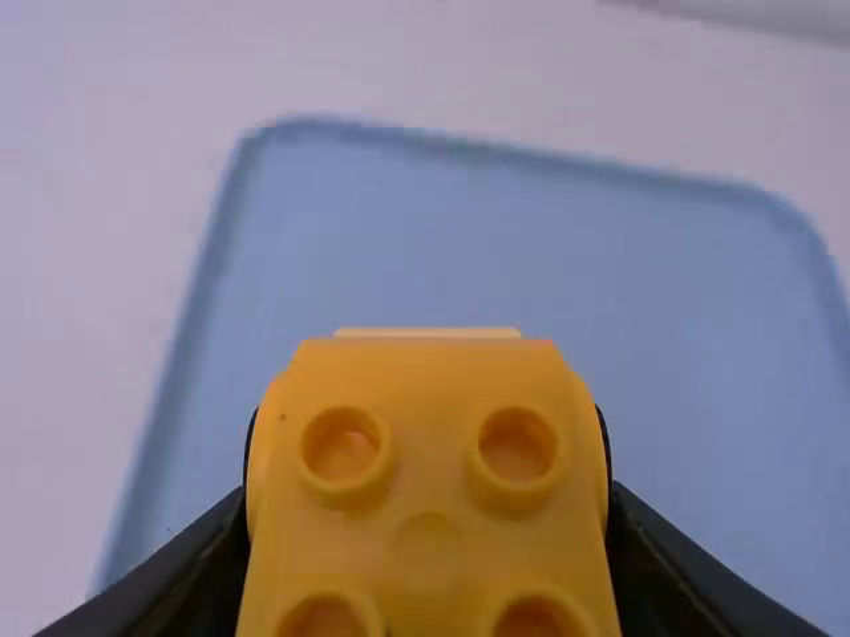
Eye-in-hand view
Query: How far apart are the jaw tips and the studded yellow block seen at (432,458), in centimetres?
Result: Around 2.8 centimetres.
